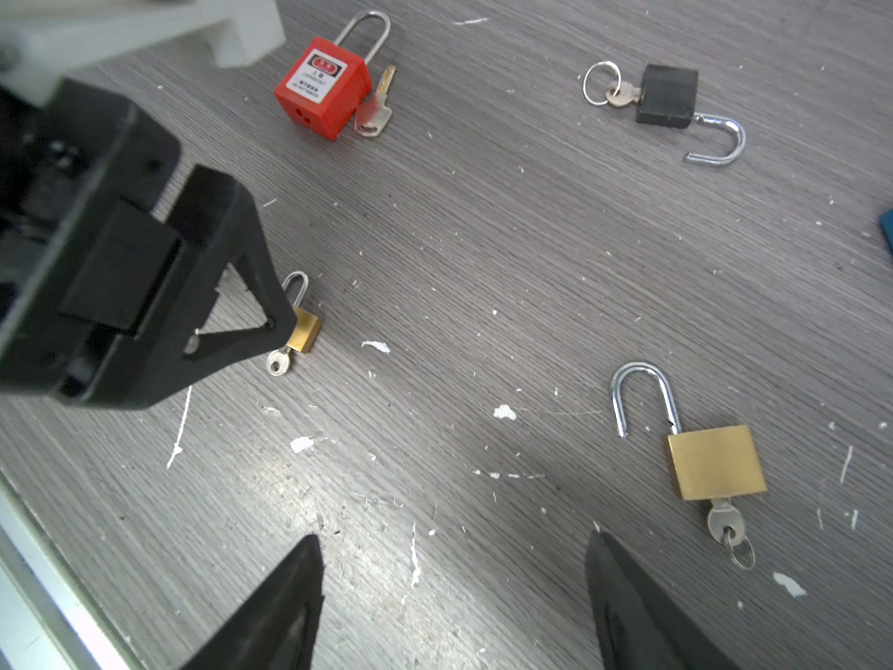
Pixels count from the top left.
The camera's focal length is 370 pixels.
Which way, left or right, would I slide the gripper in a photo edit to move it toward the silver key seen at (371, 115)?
left
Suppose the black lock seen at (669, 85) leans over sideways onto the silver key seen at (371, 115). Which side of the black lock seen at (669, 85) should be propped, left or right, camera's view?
left
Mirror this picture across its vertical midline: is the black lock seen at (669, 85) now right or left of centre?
left
